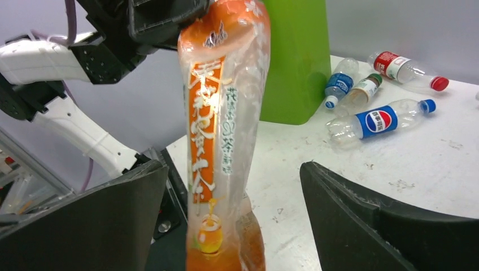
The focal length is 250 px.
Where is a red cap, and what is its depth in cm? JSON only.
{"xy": [439, 83], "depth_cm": 56.0}
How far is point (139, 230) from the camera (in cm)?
11.0
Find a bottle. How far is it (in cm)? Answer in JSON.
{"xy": [351, 104], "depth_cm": 60.3}
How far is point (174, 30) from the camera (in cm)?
17.8
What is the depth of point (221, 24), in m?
0.15
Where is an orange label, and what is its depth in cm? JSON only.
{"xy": [205, 74], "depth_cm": 13.4}
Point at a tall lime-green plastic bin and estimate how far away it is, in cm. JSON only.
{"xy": [300, 64], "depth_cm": 58.8}
